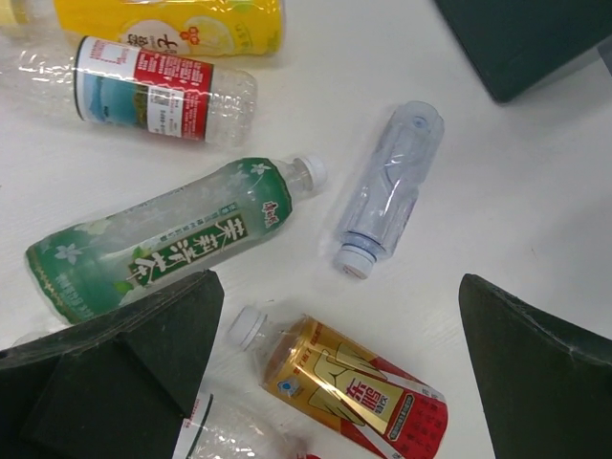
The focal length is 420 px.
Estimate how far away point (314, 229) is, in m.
0.389
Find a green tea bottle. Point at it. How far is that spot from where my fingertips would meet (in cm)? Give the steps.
Where the fingertips would meet: at (338, 280), depth ~ 14.9 cm
Green tea bottle: at (160, 245), depth ~ 28.2 cm
Forward = object depth - fingertip depth = 28.2 - 14.9 = 13.3 cm
Right of the fingertips ~ -12.6 cm
Down from the fingertips ~ -0.9 cm
Straight-line distance = sqrt(forward**2 + right**2 + down**2) = sqrt(13.3**2 + (-12.6)**2 + (-0.9)**2) = 18.3 cm
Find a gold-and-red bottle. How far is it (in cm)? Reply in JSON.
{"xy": [352, 382], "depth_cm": 30.4}
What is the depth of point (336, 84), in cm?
43.2
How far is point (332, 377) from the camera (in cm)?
30.0
